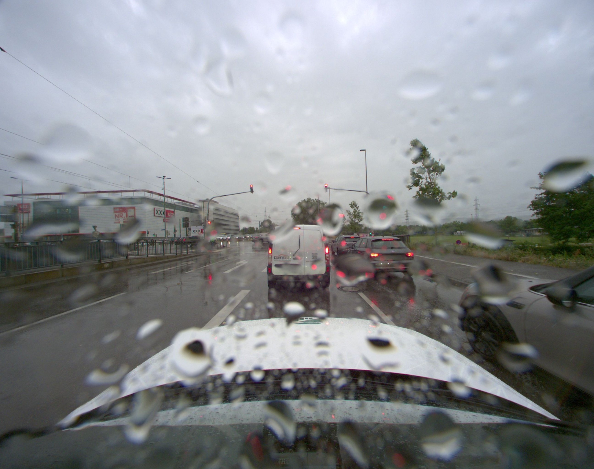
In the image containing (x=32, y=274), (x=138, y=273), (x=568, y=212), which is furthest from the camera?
(x=568, y=212)

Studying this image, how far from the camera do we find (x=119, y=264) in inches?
397

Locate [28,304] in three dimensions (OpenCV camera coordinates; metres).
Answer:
(-8.29, 2.15, 6.75)

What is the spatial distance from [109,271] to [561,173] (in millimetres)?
47106

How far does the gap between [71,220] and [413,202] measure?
3088 centimetres

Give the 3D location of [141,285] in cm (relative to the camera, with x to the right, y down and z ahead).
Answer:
(-833, 272, 1161)

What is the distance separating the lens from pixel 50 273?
24.1ft

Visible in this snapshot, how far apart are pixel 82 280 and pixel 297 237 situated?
785cm

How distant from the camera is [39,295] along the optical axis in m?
7.01

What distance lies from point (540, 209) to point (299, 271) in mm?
41264

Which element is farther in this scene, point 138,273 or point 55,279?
point 138,273

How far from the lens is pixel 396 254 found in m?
7.33

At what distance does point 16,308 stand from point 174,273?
27.5 feet

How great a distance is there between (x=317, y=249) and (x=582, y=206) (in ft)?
145

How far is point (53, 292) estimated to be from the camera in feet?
24.1

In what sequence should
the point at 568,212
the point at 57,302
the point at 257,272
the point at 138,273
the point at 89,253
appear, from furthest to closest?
the point at 568,212, the point at 138,273, the point at 89,253, the point at 57,302, the point at 257,272

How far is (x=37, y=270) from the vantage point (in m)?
7.20

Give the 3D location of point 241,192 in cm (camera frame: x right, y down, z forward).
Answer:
(-617, -415, 2315)

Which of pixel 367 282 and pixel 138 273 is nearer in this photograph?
pixel 367 282

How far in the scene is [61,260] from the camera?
308 inches

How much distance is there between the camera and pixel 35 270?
24.1ft

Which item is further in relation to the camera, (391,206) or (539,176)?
(539,176)

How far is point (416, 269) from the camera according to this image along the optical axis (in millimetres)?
7242
